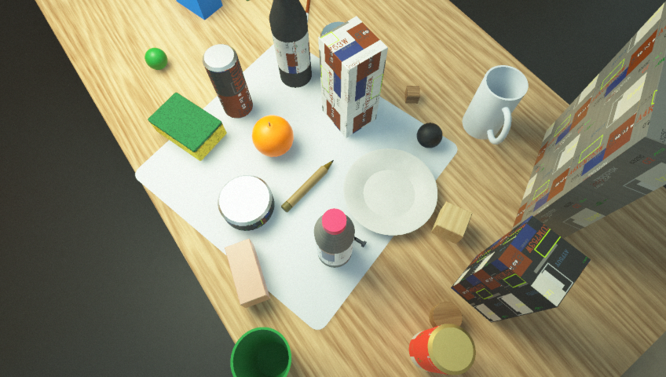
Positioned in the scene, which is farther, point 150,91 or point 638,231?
point 150,91

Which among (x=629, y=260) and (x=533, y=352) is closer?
(x=533, y=352)

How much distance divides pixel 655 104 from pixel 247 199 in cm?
50.5

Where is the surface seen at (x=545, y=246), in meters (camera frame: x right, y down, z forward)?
(0.228, 0.062, 0.426)

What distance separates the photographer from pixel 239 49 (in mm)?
779

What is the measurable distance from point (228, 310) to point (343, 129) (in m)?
0.343

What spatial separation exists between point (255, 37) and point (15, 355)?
1144 millimetres

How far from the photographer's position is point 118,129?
27.89 inches

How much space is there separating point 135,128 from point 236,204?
263 mm

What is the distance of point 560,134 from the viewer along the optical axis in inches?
23.94

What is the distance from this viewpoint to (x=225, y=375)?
3.669 ft

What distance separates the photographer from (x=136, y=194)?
133.7 cm

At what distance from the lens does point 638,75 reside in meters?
0.428

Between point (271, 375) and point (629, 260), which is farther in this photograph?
point (629, 260)

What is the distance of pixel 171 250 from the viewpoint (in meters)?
1.260

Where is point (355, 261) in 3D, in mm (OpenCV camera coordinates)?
(34, 113, 611)

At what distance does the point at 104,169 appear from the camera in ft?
4.512
